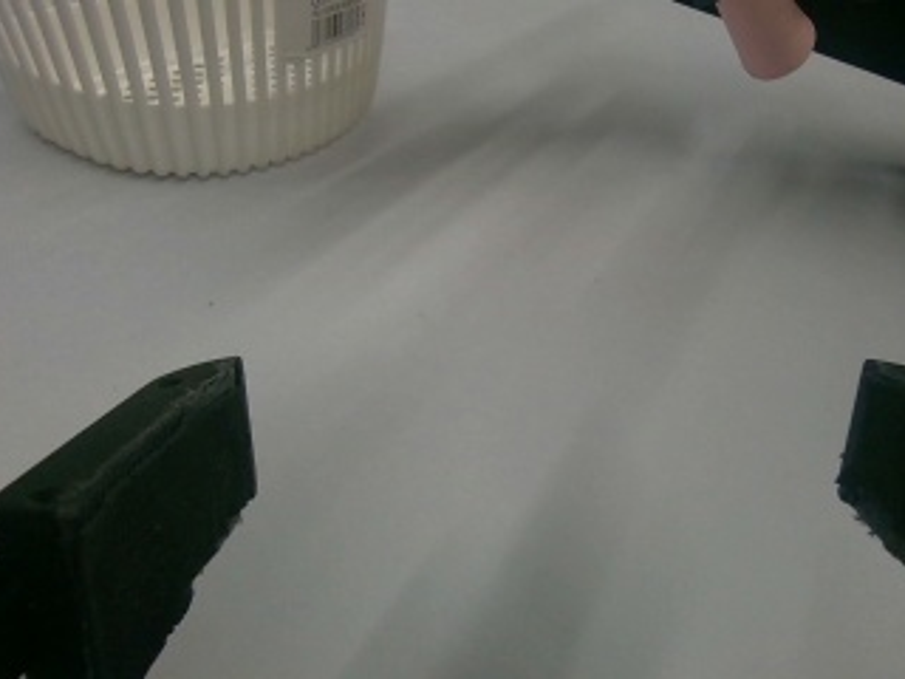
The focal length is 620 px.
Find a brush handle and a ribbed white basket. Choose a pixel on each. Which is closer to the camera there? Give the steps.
Brush handle: at (773, 32), depth: about 24.7 cm
Ribbed white basket: at (156, 108), depth: about 20.2 cm
Compare the depths: 20.2 < 24.7
Closer: ribbed white basket
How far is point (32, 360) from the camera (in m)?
0.17
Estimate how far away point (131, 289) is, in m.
0.19
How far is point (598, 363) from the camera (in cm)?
21.0
